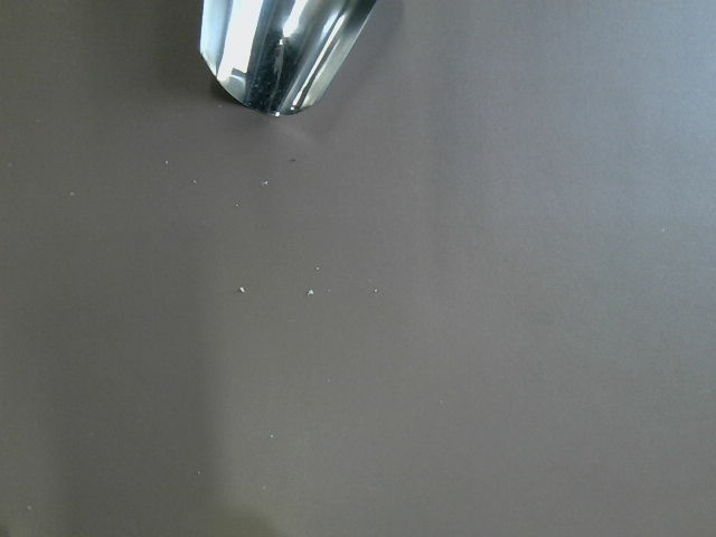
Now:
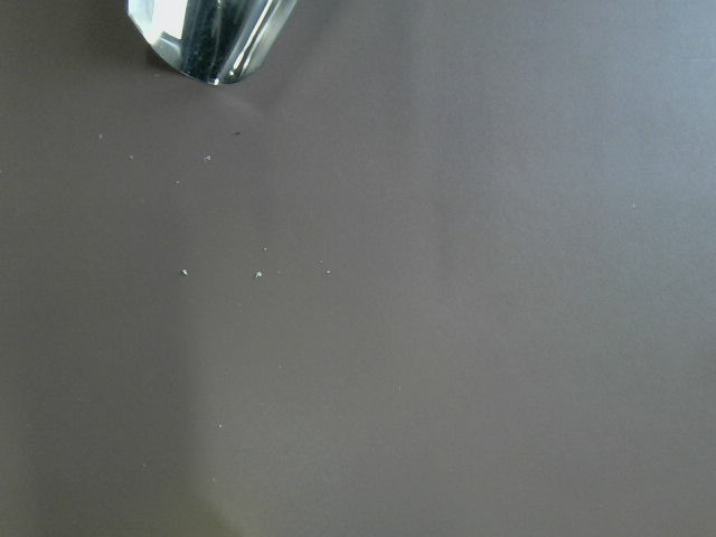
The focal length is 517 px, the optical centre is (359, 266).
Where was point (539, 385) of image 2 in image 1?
[573, 400]
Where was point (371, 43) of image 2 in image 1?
[418, 77]
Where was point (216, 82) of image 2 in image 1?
[277, 114]
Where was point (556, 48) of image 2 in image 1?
[590, 82]
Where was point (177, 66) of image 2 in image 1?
[240, 98]
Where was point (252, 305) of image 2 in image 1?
[304, 321]
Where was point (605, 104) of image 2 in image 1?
[636, 135]
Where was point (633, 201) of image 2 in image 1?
[663, 226]
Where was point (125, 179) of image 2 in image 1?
[189, 202]
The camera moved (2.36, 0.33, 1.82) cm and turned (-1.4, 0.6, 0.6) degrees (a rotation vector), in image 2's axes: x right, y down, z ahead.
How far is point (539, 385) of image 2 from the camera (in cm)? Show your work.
Same point in image 1: (573, 400)
Lens distortion: small
With the camera's turn undone = (573, 400) rotated by (1.4, -0.6, -0.6) degrees = (567, 384)
Parallax in x = 567 − 539 = 28 px
Pixels from centre = 567 − 359 = 208 px
Depth = (focal length × move right − pixels from centre × move ahead) ÷ parallax = (517 × 2.36 − 208 × 1.82) ÷ 28 = (1220.12 − 378.56) ÷ 28 = 841.56 ÷ 28 = 30.1 cm
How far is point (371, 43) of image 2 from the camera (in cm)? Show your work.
Same point in image 1: (418, 77)
Lens distortion: small
With the camera's turn undone = (418, 77) rotated by (1.4, -0.6, -0.6) degrees = (411, 62)
Parallax in x = 411 − 371 = 40 px
Pixels from centre = 411 − 359 = 52 px
Depth = (focal length × move right − pixels from centre × move ahead) ÷ parallax = (517 × 2.36 − 52 × 1.82) ÷ 40 = (1220.12 − 94.64) ÷ 40 = 1125.48 ÷ 40 = 28.1 cm
